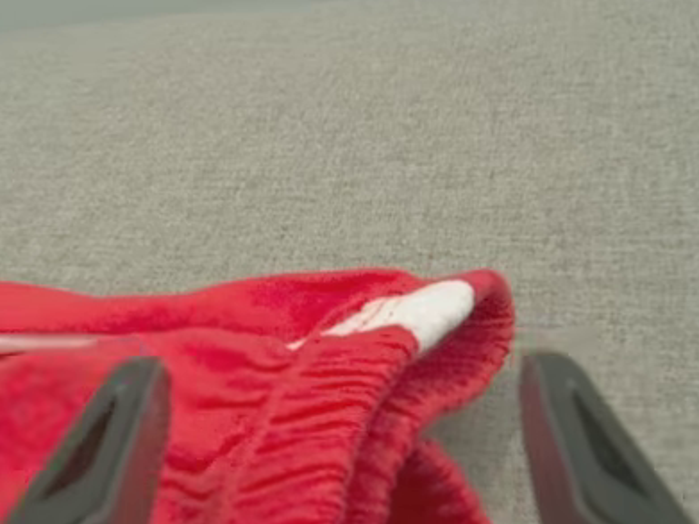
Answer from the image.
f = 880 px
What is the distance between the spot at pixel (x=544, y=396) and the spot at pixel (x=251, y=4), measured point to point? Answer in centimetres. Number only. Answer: 64.6
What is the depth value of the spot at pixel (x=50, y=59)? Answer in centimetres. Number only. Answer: 36.7
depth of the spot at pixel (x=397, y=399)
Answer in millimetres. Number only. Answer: 138
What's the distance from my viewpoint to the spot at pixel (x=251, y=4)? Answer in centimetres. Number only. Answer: 69.9
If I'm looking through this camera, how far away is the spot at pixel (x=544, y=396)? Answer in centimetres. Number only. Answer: 9.9
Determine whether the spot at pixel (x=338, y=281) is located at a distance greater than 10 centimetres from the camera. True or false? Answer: True.
